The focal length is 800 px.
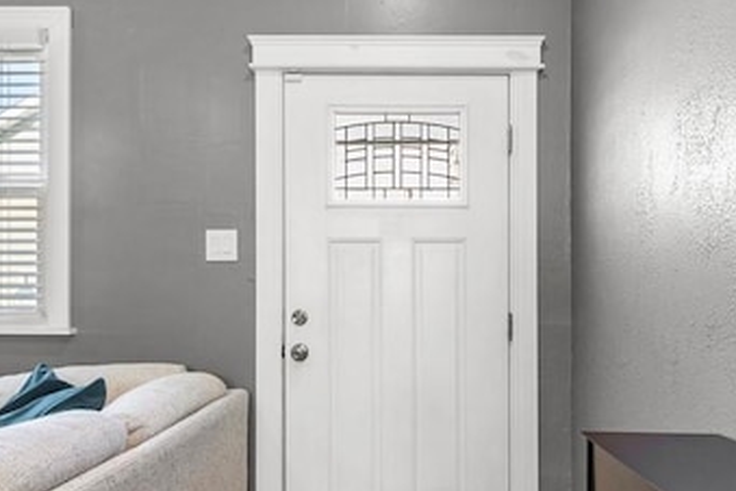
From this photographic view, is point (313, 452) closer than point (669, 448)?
No

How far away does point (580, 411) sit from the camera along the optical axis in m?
2.82

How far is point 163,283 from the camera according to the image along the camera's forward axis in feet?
9.97

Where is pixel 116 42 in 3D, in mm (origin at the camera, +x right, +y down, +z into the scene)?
(-946, -759, 3103)

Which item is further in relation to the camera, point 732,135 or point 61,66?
point 61,66

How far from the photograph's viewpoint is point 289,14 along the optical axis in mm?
3086

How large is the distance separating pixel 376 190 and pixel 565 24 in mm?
954

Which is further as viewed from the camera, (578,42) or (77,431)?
(578,42)

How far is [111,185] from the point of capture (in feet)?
10.1

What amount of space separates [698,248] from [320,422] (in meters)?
1.64

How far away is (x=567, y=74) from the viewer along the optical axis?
10.0 feet

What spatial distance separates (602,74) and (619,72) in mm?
187

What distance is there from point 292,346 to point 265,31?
1191 mm

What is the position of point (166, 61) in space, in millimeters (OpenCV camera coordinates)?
(-758, -686, 3092)

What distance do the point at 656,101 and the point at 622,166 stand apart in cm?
32

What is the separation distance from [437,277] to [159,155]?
1.14 metres

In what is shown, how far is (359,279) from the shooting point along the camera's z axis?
3015mm

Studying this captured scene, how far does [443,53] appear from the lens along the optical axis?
302 cm

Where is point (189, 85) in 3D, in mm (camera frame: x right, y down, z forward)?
(-668, -596, 3083)

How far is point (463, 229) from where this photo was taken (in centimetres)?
301

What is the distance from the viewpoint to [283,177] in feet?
9.97
